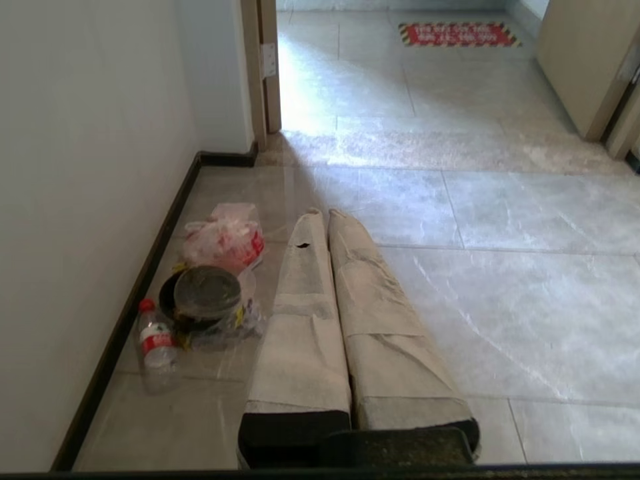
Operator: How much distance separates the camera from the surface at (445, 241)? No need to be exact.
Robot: 114 cm.
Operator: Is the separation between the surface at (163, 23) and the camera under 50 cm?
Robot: No.
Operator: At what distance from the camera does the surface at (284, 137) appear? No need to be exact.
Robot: 154 cm.
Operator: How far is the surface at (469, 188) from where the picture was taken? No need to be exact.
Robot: 132 cm.
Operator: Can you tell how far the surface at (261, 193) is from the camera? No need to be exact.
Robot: 129 cm.
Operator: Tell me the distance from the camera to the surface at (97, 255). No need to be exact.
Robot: 78 cm.
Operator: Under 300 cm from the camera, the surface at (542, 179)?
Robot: Yes.
